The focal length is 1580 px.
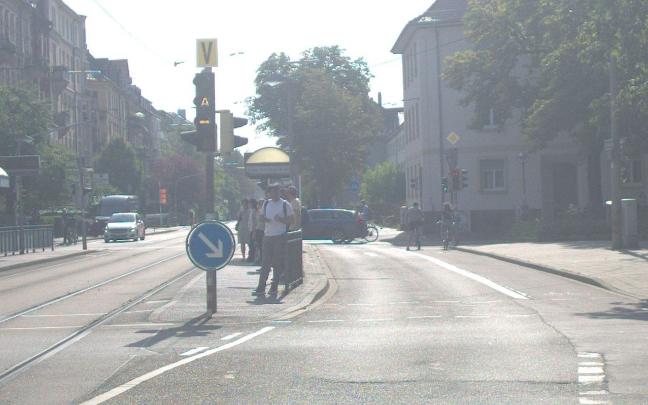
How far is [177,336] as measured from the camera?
59.9 feet

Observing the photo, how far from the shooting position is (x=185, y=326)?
19.8 meters

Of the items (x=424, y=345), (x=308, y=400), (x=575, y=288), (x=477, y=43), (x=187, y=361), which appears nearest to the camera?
(x=308, y=400)

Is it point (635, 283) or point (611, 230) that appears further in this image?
point (611, 230)

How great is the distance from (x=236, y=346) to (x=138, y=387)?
389 centimetres

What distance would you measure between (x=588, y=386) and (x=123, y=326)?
8265 millimetres

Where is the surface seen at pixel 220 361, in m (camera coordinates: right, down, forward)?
(-1.01, 1.52, 15.27)

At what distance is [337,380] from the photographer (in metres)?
13.6

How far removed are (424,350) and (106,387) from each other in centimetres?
429

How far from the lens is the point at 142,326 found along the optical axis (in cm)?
2003

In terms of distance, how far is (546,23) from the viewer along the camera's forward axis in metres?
67.5

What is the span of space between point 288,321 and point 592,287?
9.72 meters

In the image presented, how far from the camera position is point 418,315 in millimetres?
21225

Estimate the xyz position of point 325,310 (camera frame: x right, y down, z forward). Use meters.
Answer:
(0.03, 1.52, 22.38)

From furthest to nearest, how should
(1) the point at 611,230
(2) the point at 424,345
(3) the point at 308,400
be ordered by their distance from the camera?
(1) the point at 611,230 → (2) the point at 424,345 → (3) the point at 308,400

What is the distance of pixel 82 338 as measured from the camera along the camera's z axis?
18414 mm

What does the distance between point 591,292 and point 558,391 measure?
47.7 feet

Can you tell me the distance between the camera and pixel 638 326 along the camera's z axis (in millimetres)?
18673

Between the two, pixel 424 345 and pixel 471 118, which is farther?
pixel 471 118

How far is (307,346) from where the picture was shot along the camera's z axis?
661 inches

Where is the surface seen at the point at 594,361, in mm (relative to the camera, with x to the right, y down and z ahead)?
(2570, 1502, 14937)

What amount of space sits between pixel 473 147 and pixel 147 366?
4995 cm

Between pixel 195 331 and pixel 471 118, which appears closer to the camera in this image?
pixel 195 331
